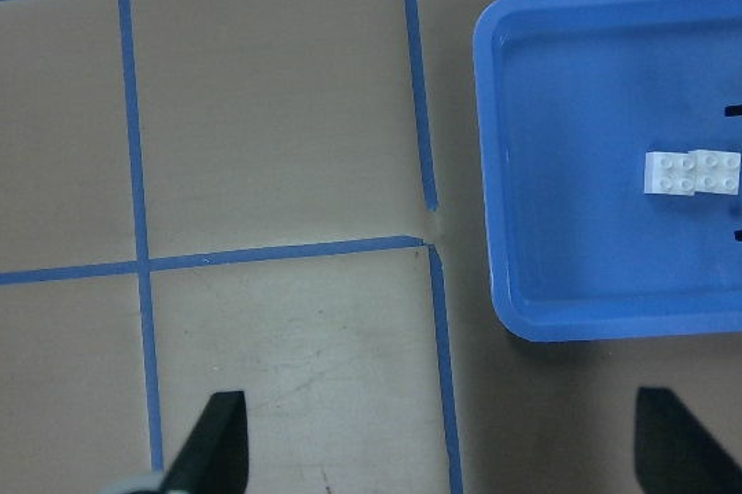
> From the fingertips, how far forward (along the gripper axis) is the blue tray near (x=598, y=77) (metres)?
0.362 metres
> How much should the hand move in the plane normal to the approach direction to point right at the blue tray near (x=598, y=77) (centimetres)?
15.1 centimetres to the right / 9.3 centimetres up
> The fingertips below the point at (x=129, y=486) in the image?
no
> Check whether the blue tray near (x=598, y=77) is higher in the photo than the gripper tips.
yes
